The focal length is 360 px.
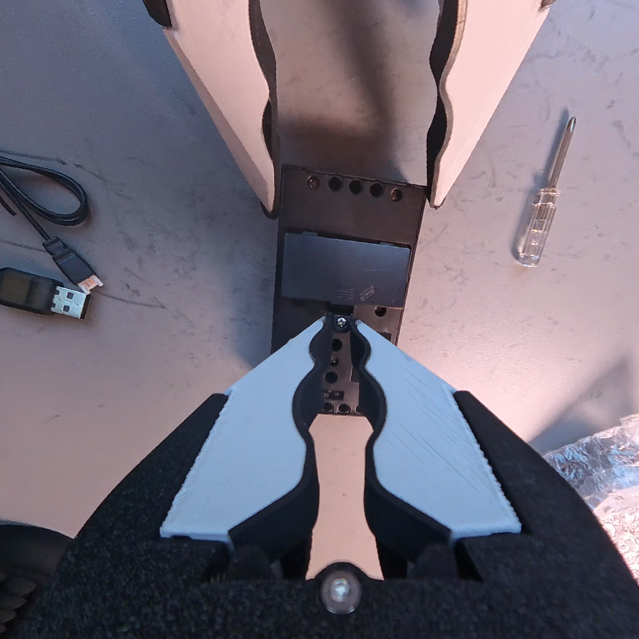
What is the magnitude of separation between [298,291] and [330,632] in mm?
117

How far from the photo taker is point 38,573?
205 millimetres

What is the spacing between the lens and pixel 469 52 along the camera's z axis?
100 millimetres

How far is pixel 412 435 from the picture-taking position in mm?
79

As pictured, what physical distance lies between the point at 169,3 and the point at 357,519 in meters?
0.24

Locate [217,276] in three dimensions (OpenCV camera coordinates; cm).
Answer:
(-4.7, -1.8, 17.8)

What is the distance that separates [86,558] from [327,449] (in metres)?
0.16

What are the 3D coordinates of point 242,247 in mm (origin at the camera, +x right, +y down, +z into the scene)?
(-34, -31, 175)

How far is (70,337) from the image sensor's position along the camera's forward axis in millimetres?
187

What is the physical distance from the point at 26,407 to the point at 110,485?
0.06 metres

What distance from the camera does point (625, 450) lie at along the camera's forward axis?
0.566 feet

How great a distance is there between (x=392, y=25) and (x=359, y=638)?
18.9cm

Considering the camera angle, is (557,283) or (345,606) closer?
(345,606)

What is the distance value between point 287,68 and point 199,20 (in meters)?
0.07

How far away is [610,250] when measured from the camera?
0.564 ft

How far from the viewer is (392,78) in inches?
6.15

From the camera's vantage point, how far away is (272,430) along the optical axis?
0.270 ft

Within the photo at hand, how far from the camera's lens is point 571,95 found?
0.512 feet

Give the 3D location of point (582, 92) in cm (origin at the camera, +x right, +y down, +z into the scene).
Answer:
(11.1, -9.3, 15.6)
